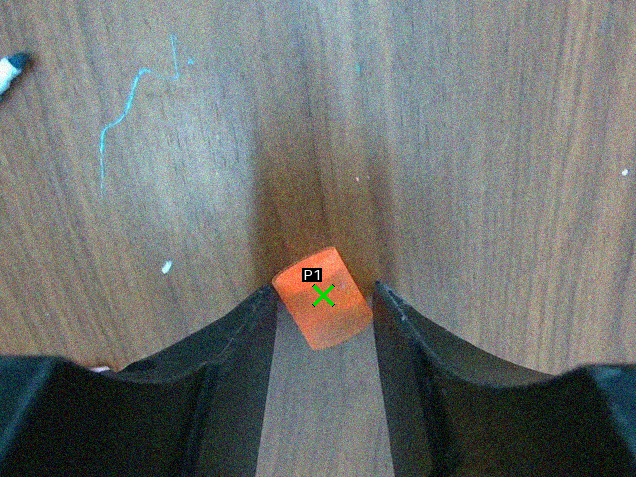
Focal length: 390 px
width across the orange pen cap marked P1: 0.026 m
